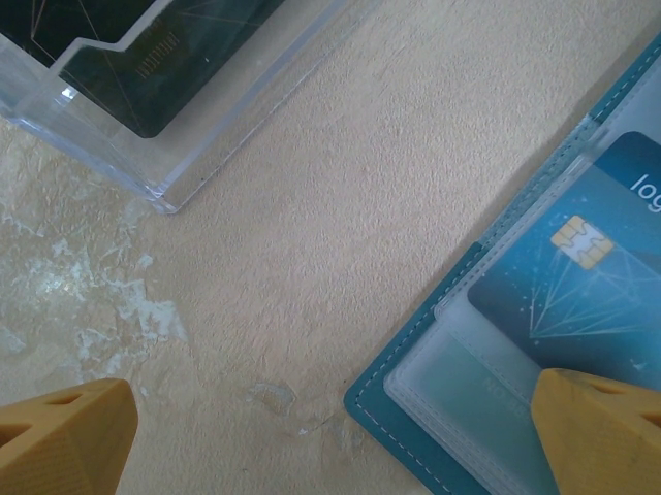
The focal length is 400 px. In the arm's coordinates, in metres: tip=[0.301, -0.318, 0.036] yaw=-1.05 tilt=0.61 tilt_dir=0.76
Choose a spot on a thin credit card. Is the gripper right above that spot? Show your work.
Thin credit card: at (572, 291)
Spot straight below the gripper: (341, 376)
Gap right in the picture ≈ 0.057 m
Gap up in the picture ≈ 0.024 m
Picture right, in the arm's axes = (cos(yaw), sin(yaw)) = (cos(-1.05), sin(-1.05)) = (0.498, -0.867)
Picture up, in the arm's axes = (-sin(yaw), cos(yaw)) = (0.867, 0.498)
Move = gap right × picture right + gap up × picture up = 0.057 × (0.498, -0.867) + 0.024 × (0.867, 0.498) = (0.049, -0.037) m
New position = tip + move = (0.301, -0.318) + (0.049, -0.037) = (0.350, -0.355) m
Length of the move = √(0.049² + (-0.037)²) = 0.061 m
Lined up (within 0.02 m)? 0.061 ≥ 0.02, so no
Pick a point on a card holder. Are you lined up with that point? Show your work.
Card holder: at (444, 396)
Spot straight below the gripper: (341, 376)
Gap right in the picture ≈ 0.028 m
Gap up in the picture ≈ -0.003 m
Picture right, in the arm's axes = (cos(yaw), sin(yaw)) = (cos(-1.05), sin(-1.05)) = (0.498, -0.867)
Picture up, in the arm's axes = (-sin(yaw), cos(yaw)) = (0.867, 0.498)
Move = gap right × picture right + gap up × picture up = 0.028 × (0.498, -0.867) + (-0.003) × (0.867, 0.498) = (0.011, -0.026) m
New position = tip + move = (0.301, -0.318) + (0.011, -0.026) = (0.312, -0.344) m
Length of the move = √(0.011² + (-0.026)²) = 0.028 m
Lined up (within 0.02 m)? 0.028 ≥ 0.02, so no
